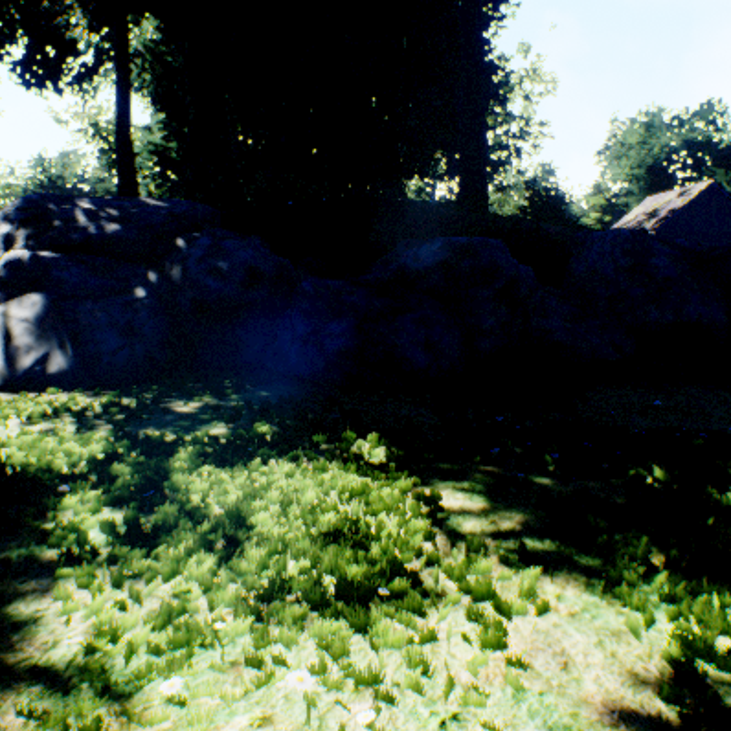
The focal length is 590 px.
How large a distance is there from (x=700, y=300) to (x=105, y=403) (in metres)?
10.3

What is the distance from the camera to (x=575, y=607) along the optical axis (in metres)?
2.70

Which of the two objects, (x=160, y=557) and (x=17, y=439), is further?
(x=17, y=439)

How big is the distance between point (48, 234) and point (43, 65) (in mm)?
20971

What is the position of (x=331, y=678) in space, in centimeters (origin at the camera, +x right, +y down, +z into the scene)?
(-12, 105, 219)

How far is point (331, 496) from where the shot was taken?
12.9 feet

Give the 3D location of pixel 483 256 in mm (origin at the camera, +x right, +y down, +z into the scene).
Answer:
(1818, -1723, 8914)

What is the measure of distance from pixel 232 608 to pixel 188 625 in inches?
8.8

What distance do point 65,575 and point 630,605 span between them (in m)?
2.53

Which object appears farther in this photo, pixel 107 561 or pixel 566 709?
pixel 107 561

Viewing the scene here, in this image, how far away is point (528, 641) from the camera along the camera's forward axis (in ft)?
7.98

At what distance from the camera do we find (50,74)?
24334mm

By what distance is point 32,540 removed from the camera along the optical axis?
3.29 metres

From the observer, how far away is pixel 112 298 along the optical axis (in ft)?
28.3

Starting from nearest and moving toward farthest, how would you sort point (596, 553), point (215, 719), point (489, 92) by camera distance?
1. point (215, 719)
2. point (596, 553)
3. point (489, 92)

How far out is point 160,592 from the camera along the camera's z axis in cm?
279

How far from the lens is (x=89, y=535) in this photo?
10.7 ft

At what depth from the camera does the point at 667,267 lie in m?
11.3

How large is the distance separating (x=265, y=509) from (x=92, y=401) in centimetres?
376

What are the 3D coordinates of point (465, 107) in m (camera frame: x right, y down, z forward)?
(2.52, -6.54, 14.06)

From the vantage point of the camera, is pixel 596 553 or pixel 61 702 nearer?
pixel 61 702

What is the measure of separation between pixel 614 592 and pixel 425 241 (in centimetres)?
810

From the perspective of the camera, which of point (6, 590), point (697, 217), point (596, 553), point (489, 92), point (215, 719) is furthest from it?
point (697, 217)
